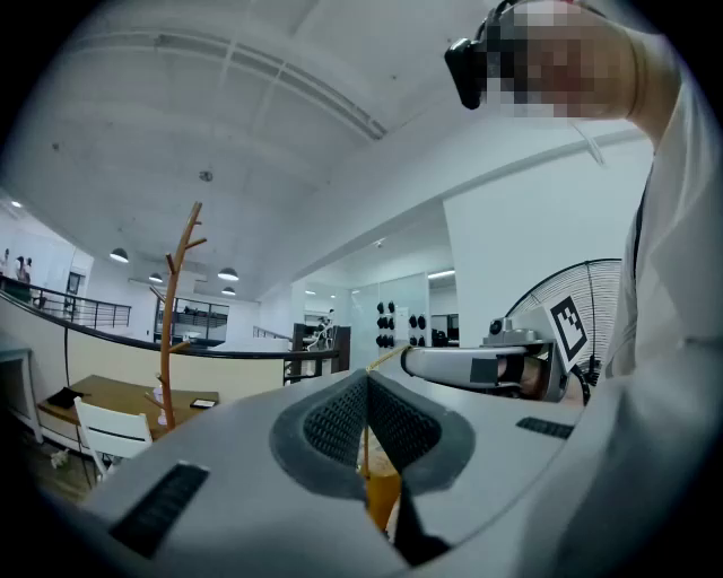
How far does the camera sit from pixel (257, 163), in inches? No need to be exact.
Approximately 83 inches.

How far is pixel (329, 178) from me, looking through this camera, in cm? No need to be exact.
Looks like 255 centimeters.

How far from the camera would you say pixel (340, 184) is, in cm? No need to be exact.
I'd say 223 centimeters.

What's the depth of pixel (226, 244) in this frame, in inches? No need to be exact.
Approximately 164 inches.

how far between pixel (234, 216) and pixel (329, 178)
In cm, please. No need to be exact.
Best guess: 248 centimeters.

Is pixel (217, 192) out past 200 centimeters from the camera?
yes

